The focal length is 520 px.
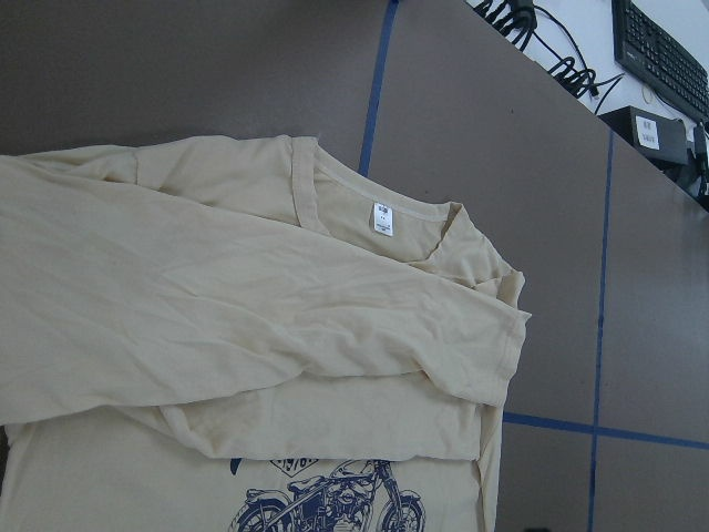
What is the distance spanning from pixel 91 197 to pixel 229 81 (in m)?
0.127

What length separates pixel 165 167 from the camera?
321 mm

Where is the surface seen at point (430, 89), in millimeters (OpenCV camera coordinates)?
(71, -169, 486)

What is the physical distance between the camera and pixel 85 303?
0.285 meters

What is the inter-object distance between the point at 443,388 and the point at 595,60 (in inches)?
29.91

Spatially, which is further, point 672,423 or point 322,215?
point 672,423

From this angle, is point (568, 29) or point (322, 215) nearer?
point (322, 215)

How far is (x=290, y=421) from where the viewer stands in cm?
35.6

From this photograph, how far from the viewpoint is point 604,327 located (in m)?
0.653

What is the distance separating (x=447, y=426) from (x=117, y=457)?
0.276m

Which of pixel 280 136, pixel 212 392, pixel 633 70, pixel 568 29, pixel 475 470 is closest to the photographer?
pixel 212 392

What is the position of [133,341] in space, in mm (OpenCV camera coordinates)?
(-127, 42, 296)

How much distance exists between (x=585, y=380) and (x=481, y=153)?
303mm

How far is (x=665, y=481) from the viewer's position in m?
0.725

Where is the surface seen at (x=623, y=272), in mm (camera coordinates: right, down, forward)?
(364, 4, 699)

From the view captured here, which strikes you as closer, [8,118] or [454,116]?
[8,118]

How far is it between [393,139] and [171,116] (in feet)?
0.638

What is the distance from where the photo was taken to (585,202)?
65.1 cm

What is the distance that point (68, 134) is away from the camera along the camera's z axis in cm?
29.1

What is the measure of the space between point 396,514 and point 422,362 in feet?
0.402

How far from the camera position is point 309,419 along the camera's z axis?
0.366m

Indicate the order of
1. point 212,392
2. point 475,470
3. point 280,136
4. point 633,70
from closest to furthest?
1. point 212,392
2. point 280,136
3. point 475,470
4. point 633,70

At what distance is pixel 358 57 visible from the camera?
1.418ft
